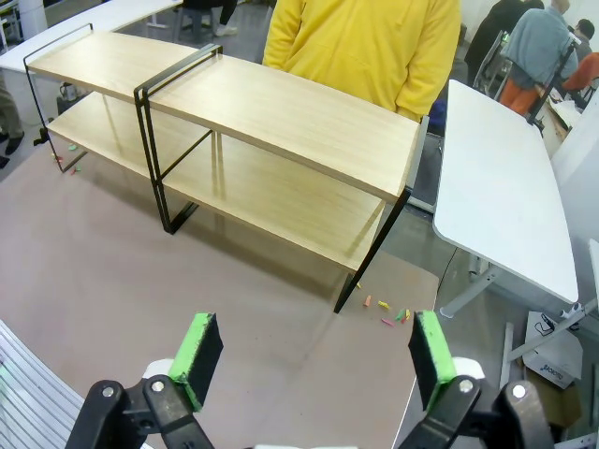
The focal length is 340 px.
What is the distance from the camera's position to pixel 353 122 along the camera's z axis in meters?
0.48

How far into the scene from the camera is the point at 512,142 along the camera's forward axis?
1.28m

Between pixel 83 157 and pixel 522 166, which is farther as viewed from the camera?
pixel 522 166

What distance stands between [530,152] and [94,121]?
165.0cm

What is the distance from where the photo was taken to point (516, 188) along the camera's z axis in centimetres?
103.4

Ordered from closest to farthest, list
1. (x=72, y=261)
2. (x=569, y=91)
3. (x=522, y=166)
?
(x=72, y=261) → (x=522, y=166) → (x=569, y=91)

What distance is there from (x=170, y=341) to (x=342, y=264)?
1.099 feet

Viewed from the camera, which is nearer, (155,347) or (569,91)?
(155,347)

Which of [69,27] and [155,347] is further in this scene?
[69,27]

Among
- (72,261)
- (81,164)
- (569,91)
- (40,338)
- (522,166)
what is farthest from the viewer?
(569,91)

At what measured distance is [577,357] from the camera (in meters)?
1.37

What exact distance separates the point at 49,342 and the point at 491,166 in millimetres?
1392

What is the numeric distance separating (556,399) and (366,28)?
77.52 inches

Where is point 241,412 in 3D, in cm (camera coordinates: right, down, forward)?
(-10.3, 29.6, 49.6)

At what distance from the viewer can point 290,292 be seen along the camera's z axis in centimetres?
66.0

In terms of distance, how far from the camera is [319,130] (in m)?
0.46

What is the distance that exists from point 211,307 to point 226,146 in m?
0.34

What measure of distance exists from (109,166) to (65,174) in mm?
140

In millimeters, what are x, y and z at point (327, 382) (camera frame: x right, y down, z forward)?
(40, 261, 549)

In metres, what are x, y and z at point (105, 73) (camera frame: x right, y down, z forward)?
(-0.368, -0.293, 0.507)

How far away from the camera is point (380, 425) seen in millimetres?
503

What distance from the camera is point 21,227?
651 millimetres

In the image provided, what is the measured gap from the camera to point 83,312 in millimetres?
558
